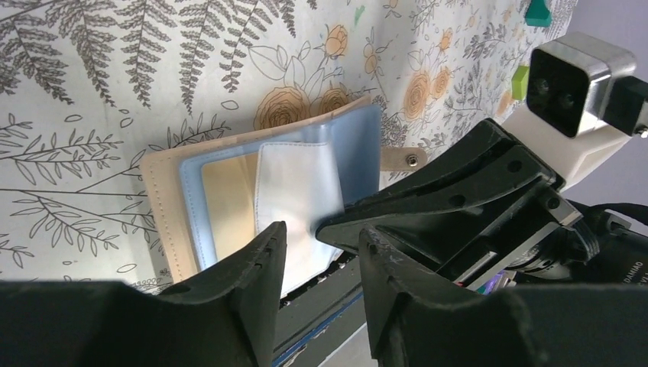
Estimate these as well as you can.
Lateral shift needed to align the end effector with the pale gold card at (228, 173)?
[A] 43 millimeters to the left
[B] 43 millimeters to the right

A

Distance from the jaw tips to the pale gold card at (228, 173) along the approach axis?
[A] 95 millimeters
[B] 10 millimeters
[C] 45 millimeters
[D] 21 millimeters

D

